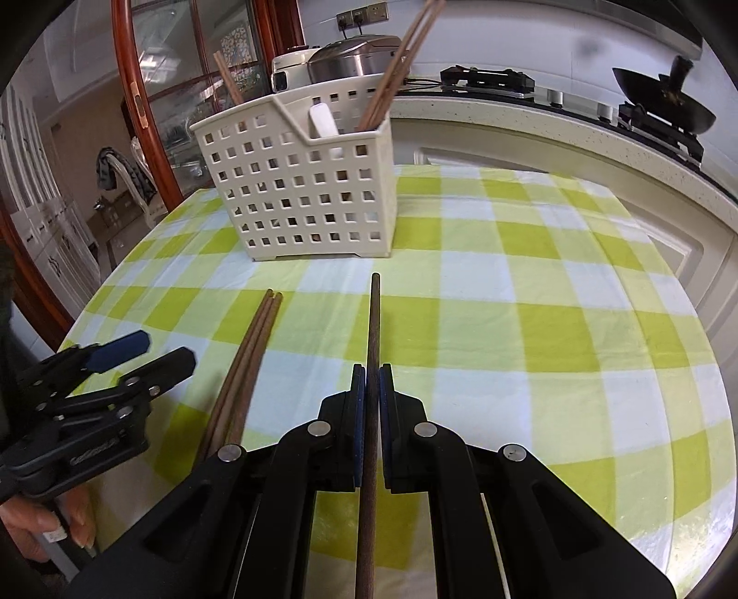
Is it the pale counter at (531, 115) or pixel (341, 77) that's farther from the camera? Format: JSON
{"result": "pixel (341, 77)"}
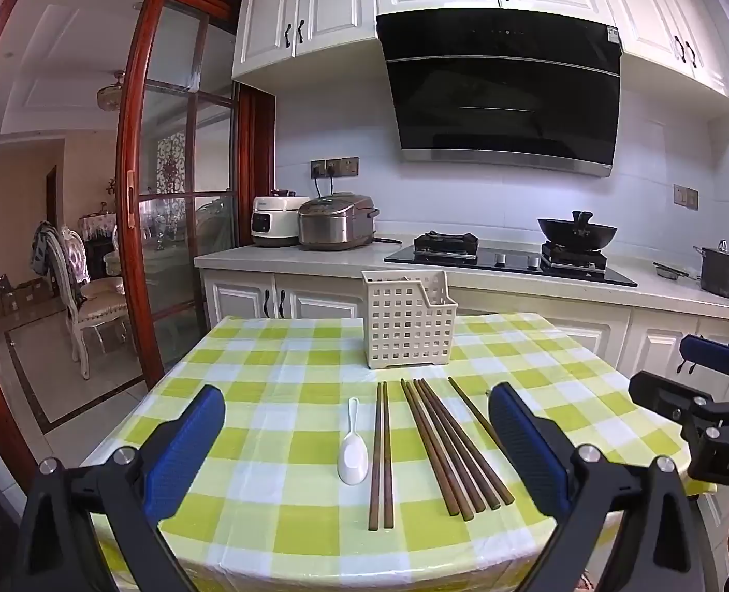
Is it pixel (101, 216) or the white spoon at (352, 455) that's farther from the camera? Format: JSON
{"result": "pixel (101, 216)"}
